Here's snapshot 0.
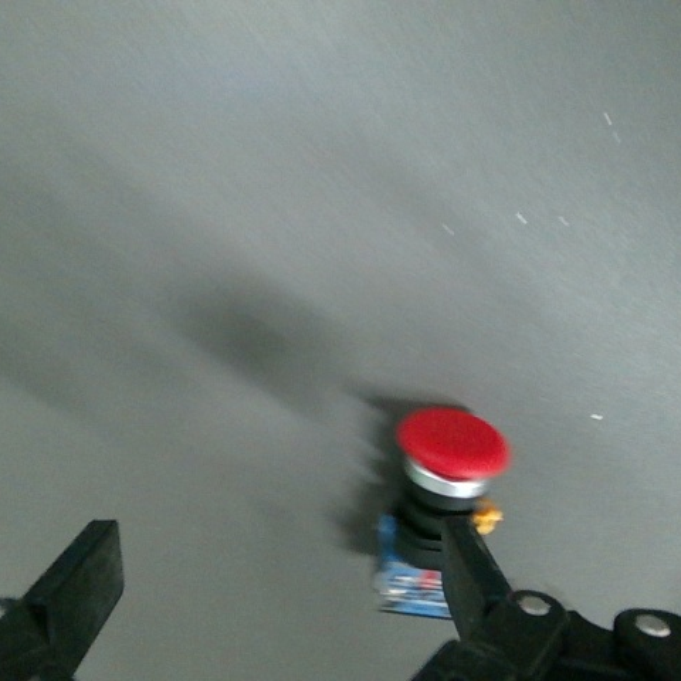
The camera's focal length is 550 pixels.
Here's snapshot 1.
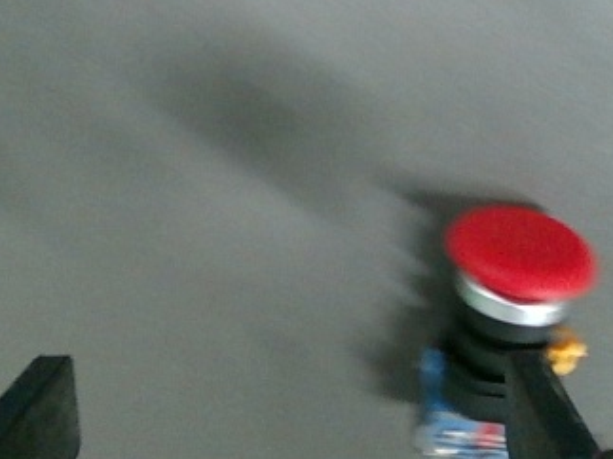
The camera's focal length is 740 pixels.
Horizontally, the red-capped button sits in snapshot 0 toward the right.
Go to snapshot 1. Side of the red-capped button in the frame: right.
